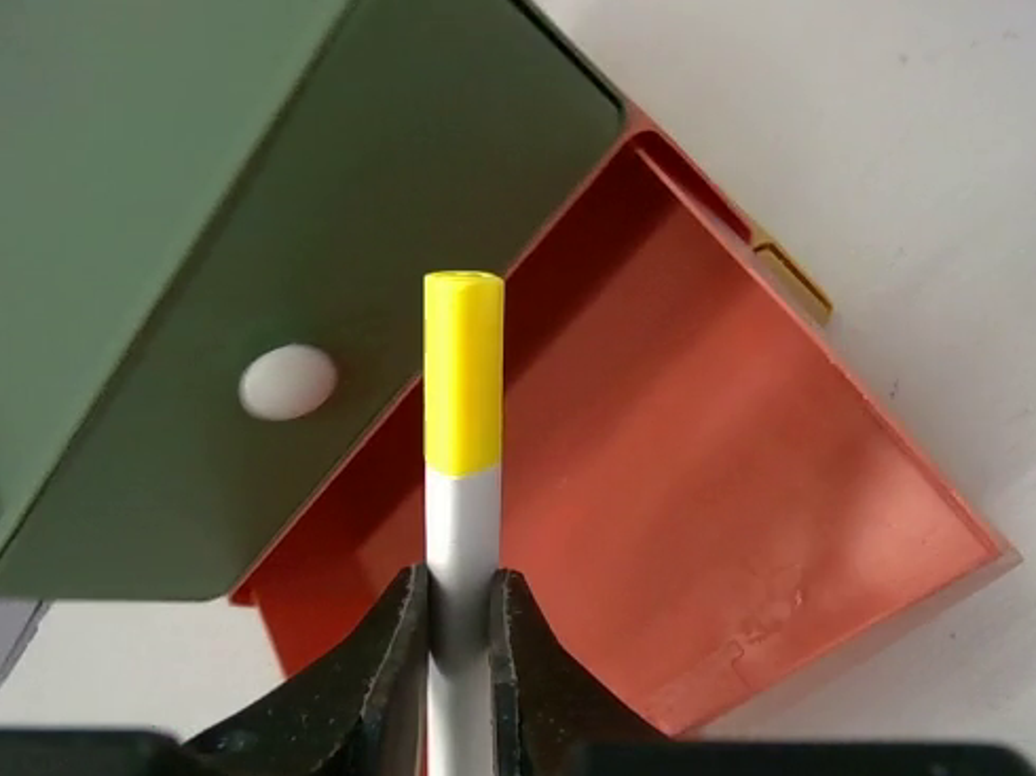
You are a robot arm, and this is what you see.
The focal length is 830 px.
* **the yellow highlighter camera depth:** 12 cm
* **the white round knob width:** 2 cm
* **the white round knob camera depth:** 19 cm
